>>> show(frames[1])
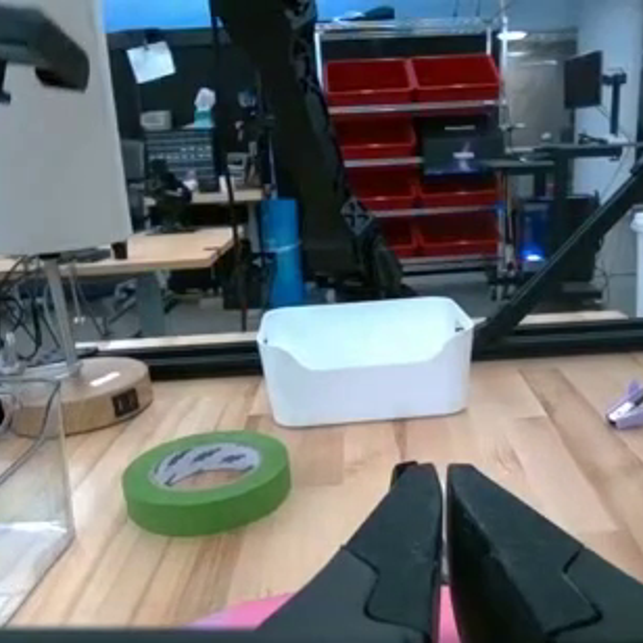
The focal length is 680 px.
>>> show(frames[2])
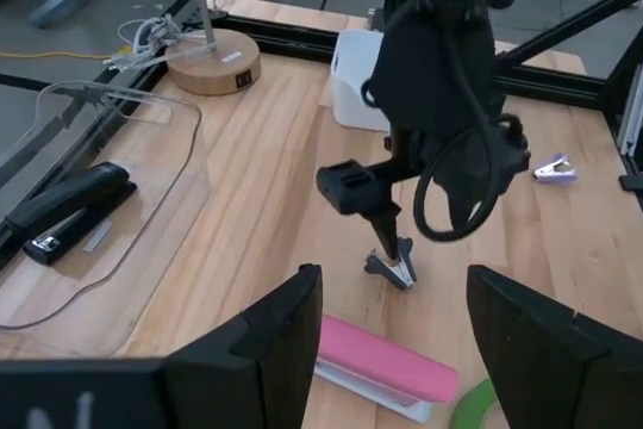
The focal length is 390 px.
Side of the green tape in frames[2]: right.
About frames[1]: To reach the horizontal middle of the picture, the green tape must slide right.
